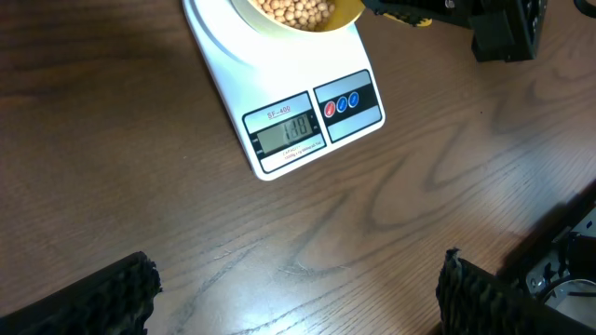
is the gripper right of the bowl seen at (272, 32)
Format: JSON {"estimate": true}
Measure how far the scale seen at (296, 87) is from the gripper's fingertips. Give it in inches. Format: JSON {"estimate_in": 8.2}
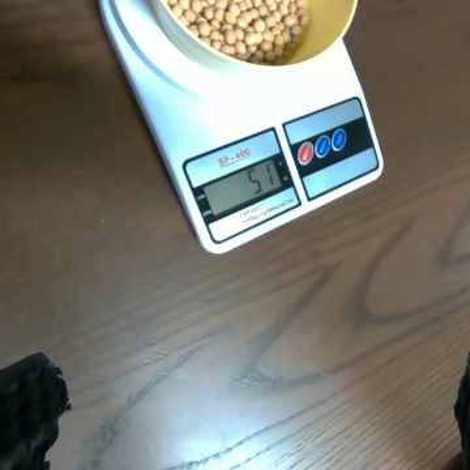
is the gripper right of the pale yellow bowl seen at (329, 25)
Format: JSON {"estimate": false}
Measure how far the scale seen at (265, 137) is from the gripper's fingertips. Give it in inches. Format: JSON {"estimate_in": 8.1}
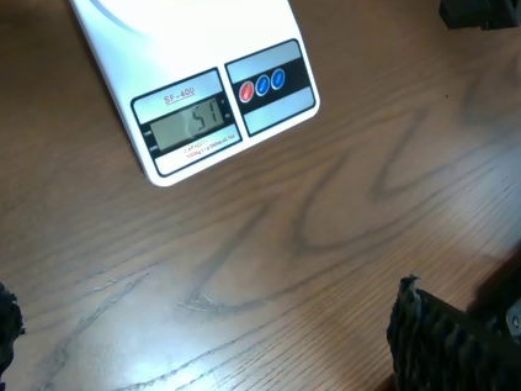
is the gripper right of the grey display seen at (189, 123)
Format: JSON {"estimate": true}
Measure how far the scale seen at (202, 62) is from the gripper's fingertips. Give it in inches. Format: JSON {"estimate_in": 8.2}
